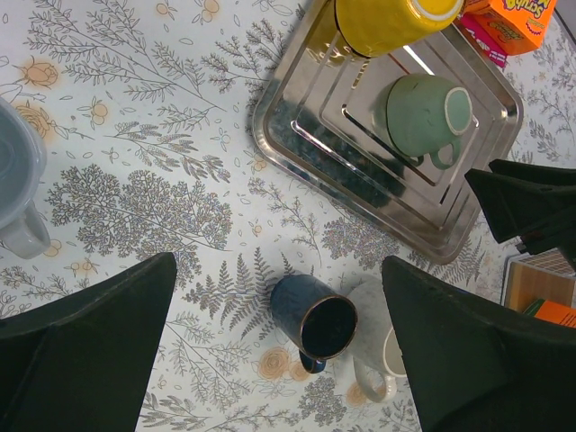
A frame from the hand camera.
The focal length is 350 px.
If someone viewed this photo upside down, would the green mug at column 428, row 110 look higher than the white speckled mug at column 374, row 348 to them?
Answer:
No
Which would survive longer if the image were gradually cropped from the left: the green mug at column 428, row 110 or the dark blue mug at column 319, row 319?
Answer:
The green mug
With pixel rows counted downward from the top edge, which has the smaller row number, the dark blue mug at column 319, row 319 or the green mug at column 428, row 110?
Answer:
The green mug
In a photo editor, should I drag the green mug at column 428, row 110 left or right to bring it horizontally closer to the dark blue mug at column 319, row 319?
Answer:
Left
